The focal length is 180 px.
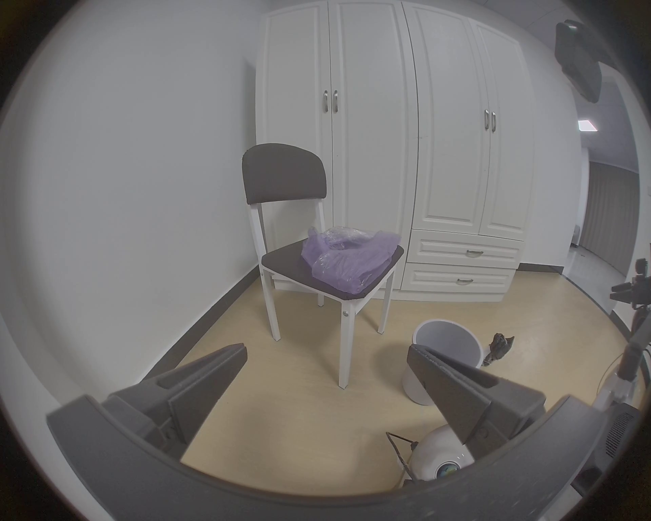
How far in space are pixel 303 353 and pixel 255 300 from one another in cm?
50.4

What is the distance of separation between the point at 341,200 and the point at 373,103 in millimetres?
492

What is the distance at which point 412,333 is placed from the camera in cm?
77.5

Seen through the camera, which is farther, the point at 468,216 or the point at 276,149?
the point at 468,216

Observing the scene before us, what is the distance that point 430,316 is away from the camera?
0.865 meters

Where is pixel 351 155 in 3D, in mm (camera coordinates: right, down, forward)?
(121, -489, 734)

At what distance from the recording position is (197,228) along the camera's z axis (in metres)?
0.732

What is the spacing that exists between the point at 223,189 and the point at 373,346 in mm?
1135

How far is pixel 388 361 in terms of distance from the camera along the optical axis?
644 mm

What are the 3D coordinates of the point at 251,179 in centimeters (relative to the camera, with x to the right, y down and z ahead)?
(-22.3, -24.8, 47.7)

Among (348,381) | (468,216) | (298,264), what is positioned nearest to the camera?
(298,264)

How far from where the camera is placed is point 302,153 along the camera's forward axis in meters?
0.619

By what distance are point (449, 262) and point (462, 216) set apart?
25.6cm

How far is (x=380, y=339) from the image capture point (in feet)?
2.495

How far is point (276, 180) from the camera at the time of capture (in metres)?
0.549

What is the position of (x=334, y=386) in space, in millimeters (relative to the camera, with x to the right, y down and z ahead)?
(33, 457, 557)

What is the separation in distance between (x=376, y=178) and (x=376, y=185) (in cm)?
3.4

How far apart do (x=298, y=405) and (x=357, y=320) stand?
0.503 m

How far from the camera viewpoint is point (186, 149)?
57.9 centimetres

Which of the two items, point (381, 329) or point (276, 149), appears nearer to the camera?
point (276, 149)

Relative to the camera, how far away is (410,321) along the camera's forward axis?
2.788 feet

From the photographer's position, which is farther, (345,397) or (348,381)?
(348,381)

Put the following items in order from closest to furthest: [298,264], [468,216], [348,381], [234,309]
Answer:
1. [298,264]
2. [348,381]
3. [468,216]
4. [234,309]
